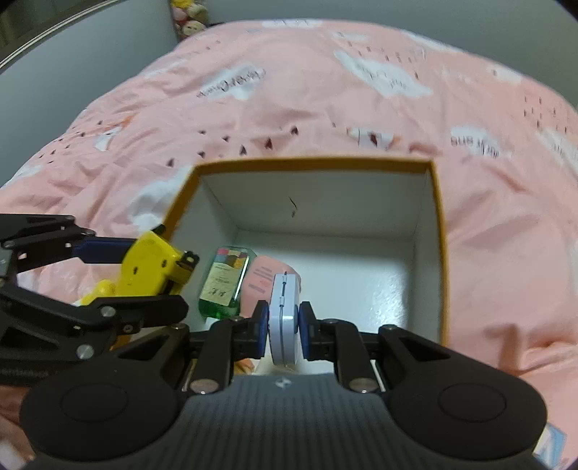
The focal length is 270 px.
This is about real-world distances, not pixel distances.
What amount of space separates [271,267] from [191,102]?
1.500ft

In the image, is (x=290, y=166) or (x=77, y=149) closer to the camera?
(x=290, y=166)

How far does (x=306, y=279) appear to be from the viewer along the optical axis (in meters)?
0.269

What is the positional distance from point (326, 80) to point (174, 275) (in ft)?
1.496

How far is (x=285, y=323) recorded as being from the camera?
4.75 inches

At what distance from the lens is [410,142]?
13.15 inches

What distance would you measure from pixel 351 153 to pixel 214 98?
348mm

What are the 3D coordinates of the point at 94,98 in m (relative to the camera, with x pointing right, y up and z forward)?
(-1.124, 0.849, 1.133)

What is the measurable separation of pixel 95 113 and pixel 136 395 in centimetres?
78.5

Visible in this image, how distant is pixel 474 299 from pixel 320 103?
0.383 metres

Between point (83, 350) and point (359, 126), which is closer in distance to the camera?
point (83, 350)

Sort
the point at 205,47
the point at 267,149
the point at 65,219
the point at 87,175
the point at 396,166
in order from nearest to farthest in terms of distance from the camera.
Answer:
the point at 65,219, the point at 396,166, the point at 267,149, the point at 87,175, the point at 205,47

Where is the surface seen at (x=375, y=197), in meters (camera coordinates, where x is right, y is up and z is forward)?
(0.079, 0.040, 0.225)

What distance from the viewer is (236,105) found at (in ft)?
1.565

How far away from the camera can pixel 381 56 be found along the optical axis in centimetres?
54.7

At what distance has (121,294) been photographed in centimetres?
15.1

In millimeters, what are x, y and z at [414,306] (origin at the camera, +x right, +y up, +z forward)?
(117, -58, 223)

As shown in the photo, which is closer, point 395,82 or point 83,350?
point 83,350

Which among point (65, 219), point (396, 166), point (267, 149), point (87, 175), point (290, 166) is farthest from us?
point (87, 175)

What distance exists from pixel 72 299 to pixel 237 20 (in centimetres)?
211.9

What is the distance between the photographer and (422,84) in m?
0.501

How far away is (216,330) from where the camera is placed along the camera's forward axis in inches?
3.45

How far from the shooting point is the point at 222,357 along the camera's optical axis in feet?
0.229
